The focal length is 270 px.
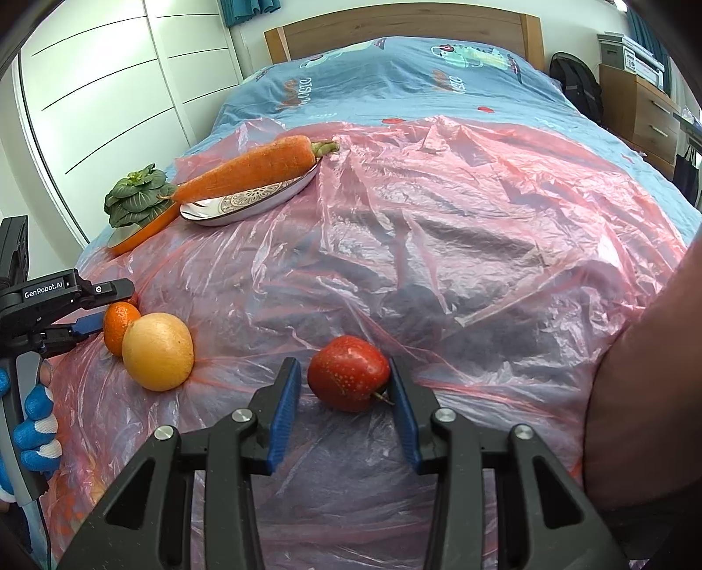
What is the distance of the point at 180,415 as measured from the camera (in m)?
0.12

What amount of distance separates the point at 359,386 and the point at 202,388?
0.303ft

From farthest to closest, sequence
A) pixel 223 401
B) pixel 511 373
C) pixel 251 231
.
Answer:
pixel 251 231 → pixel 223 401 → pixel 511 373

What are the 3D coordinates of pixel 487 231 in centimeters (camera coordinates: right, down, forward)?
(9.0, -3.9, 14.7)

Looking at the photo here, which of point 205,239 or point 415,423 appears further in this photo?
point 205,239

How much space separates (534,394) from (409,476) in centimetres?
6.4

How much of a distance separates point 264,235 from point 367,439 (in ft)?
0.54

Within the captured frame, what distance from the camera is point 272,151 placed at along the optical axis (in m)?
0.26

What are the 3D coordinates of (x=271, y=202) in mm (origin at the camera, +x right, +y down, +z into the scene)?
(-69, -89, 243)

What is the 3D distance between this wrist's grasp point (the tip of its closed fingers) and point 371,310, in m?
0.03

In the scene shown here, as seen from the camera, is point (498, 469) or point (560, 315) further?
point (560, 315)

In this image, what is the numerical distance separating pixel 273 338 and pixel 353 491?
0.280 feet

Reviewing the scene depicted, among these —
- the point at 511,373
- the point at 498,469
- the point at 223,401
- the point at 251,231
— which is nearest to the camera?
the point at 498,469

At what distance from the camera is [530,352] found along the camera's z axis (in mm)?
101

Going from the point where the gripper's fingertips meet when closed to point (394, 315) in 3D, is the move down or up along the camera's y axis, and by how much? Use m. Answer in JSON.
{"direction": "up", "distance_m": 0.027}

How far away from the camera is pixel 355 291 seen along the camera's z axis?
0.14 metres

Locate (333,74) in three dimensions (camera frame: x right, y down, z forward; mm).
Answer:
(-35, -777, 721)

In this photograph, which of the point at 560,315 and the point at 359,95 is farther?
the point at 359,95

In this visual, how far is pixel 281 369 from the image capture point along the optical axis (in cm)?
10.7

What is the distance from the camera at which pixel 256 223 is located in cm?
22.5

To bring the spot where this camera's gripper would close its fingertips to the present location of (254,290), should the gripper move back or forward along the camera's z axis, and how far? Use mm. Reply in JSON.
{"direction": "forward", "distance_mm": 33}

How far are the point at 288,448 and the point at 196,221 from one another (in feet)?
0.80

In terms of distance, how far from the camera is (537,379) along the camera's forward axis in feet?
0.30

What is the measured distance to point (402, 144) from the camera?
0.959ft

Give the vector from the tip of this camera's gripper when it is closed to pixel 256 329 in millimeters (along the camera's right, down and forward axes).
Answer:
(-49, -17, 14)

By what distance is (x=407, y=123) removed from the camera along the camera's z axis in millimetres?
313

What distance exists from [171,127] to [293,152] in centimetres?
114.8
